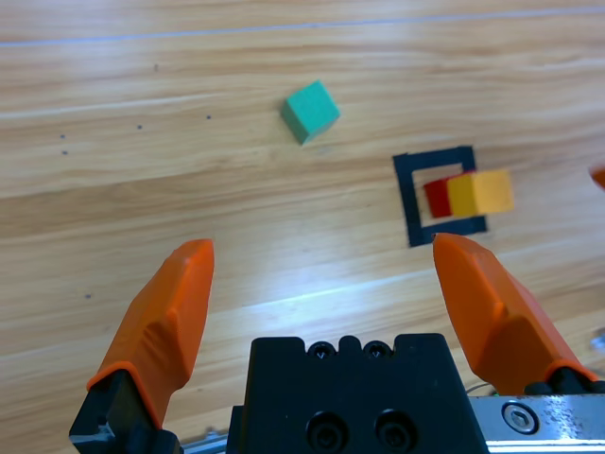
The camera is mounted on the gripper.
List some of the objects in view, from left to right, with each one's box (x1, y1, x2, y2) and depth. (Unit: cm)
- green cube: [281, 80, 340, 145], 35.4 cm
- red cube: [424, 177, 452, 218], 39.8 cm
- yellow cube: [447, 170, 514, 217], 33.9 cm

